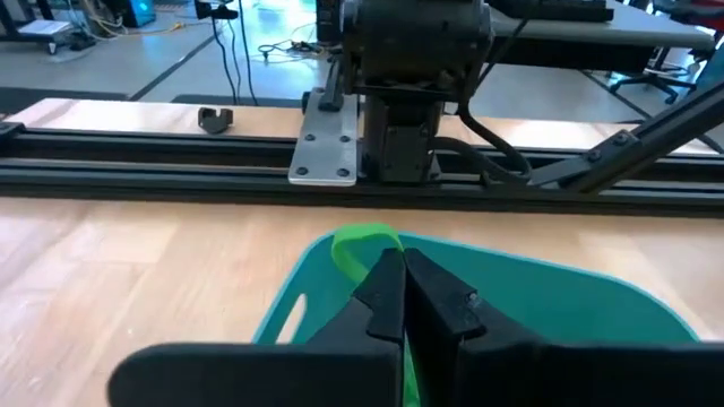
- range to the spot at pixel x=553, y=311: 0.16 m
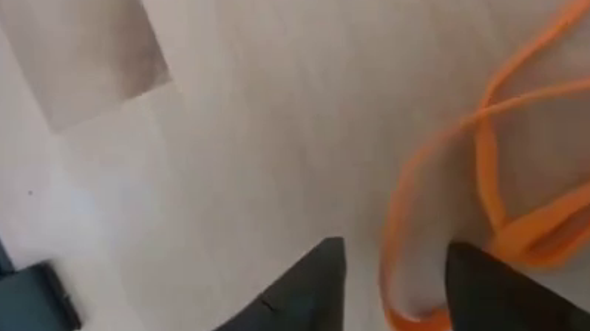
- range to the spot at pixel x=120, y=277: 0.14 m
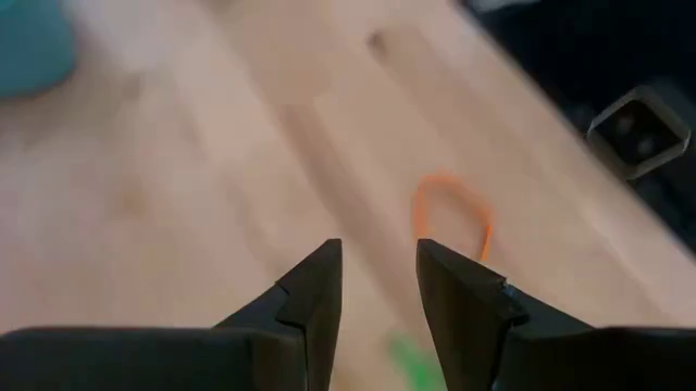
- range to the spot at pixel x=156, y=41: 0.25 m
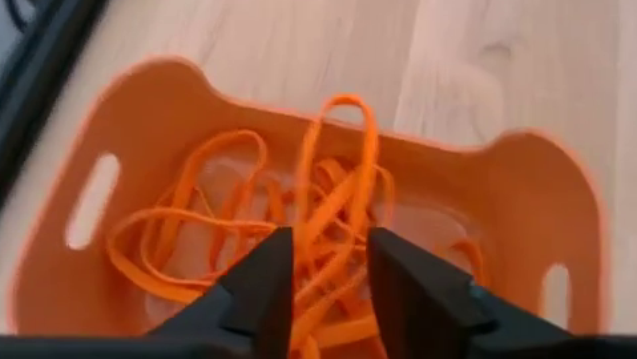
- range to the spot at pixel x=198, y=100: 0.16 m
